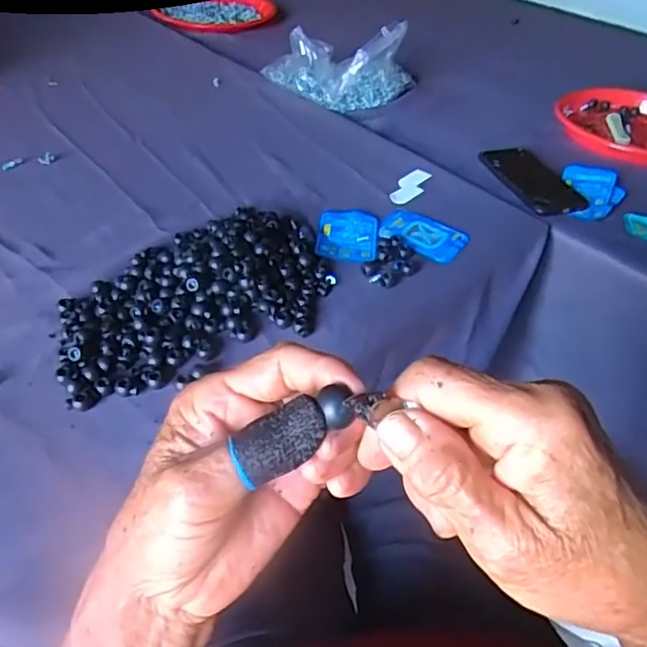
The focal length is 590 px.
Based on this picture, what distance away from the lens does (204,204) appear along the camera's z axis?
704mm

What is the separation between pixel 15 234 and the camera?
0.64 m

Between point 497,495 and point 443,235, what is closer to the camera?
point 497,495

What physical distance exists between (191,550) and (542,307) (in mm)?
652

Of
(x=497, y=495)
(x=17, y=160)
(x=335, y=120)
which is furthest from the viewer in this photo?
(x=335, y=120)

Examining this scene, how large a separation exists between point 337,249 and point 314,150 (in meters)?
0.24

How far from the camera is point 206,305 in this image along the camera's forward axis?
0.54 meters

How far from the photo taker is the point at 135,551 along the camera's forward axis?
0.680 ft

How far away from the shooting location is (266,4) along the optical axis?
1293 mm

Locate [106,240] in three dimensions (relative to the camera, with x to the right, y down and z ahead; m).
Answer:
(-0.237, -0.090, 0.642)

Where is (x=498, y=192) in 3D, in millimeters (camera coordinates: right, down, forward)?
(221, -165, 744)

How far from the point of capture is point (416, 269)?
0.62 m

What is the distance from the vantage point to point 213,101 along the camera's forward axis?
0.91 meters

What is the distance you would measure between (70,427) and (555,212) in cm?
58.9

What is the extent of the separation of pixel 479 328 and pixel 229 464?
0.52m

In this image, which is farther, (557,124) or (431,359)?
(557,124)

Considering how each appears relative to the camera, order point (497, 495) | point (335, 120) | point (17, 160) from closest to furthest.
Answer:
point (497, 495), point (17, 160), point (335, 120)

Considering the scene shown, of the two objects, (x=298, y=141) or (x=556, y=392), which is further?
(x=298, y=141)

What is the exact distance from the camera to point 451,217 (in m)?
0.71

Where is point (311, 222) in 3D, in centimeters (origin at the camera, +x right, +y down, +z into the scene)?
(-1.4, -11.7, 68.4)

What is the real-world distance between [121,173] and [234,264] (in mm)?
287

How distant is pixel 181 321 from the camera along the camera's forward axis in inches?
20.70

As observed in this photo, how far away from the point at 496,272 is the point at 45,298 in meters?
0.47
